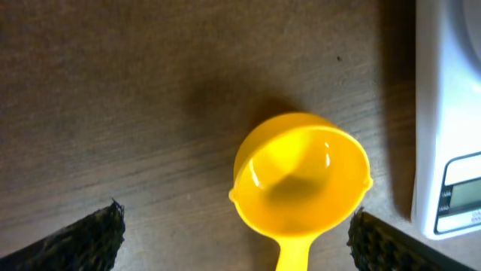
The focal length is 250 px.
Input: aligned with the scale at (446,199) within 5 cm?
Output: no
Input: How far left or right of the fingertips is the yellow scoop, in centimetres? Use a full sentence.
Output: The left-right offset of the yellow scoop with respect to the end effector is 3.7 cm right.
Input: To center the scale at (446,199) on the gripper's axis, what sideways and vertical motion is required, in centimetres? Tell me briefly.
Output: It's 12.1 cm right and 2.2 cm down.
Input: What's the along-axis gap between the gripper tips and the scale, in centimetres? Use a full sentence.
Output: Depth-wise, along the approach, the scale lies in front of the fingers by 3.9 cm.
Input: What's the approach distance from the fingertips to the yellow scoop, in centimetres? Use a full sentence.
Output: The remaining forward travel before the fingers are even with the yellow scoop is 4.4 cm.
